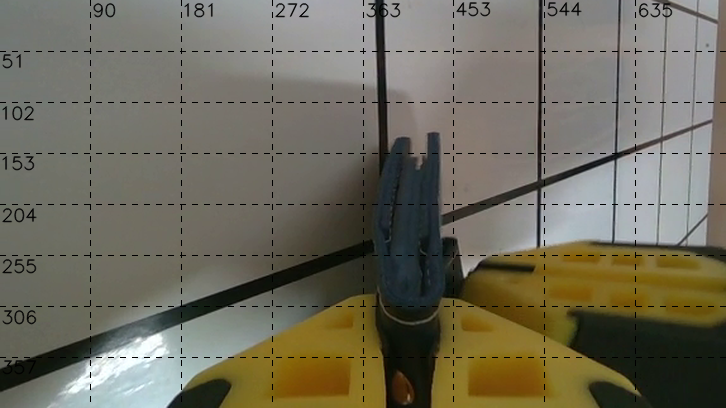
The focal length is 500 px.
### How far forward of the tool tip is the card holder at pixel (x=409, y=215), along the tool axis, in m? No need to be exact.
Looks like 0.01 meters.

